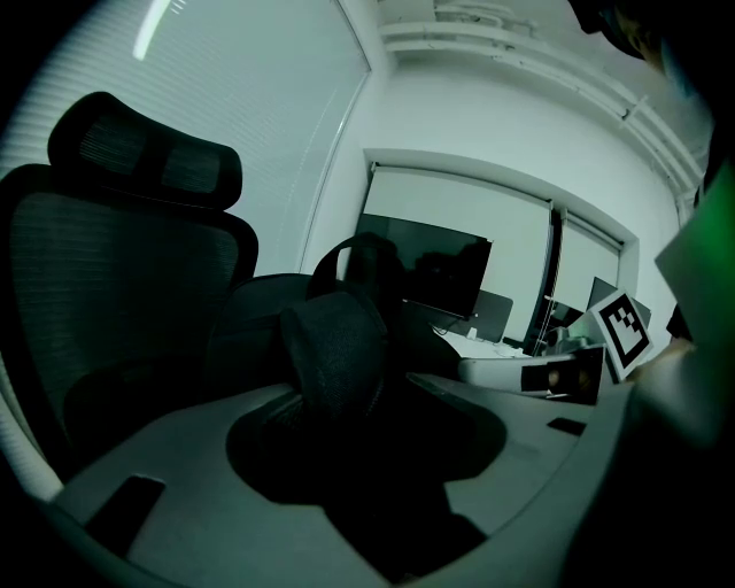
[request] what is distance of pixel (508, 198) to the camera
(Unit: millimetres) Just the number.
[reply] 923
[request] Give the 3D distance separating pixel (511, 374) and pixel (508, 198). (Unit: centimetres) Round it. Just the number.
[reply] 139
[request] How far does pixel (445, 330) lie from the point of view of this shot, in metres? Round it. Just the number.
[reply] 0.88
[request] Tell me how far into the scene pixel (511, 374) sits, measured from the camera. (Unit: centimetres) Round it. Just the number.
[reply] 10
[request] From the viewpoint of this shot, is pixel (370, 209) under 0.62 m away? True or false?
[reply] False
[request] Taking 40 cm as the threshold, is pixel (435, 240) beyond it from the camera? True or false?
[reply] True
